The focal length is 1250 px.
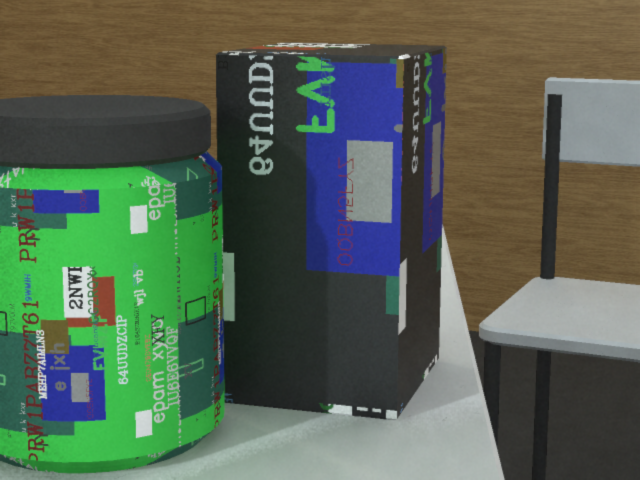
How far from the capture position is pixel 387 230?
0.42 meters

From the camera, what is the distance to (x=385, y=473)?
0.39 metres

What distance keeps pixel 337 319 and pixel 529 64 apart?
3.22 m

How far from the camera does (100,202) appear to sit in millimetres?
362

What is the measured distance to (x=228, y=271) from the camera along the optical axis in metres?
0.44

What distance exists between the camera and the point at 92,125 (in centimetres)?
36.1

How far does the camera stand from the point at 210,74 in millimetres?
3969

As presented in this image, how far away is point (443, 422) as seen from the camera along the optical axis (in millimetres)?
430

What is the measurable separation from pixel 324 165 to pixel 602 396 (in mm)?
2883

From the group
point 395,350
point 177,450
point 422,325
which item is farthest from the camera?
point 422,325

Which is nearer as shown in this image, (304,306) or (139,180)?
(139,180)

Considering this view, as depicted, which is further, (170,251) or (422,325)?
(422,325)

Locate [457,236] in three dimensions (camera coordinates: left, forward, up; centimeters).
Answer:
(-41.0, 373.6, 1.0)

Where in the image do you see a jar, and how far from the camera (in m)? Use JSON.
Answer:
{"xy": [108, 281], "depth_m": 0.367}

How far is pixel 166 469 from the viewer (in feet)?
1.27

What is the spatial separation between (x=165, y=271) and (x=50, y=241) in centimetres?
3.5

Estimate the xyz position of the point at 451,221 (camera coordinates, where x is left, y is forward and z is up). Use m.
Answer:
(-0.392, 3.735, 0.055)

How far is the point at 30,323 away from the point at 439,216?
0.579 ft
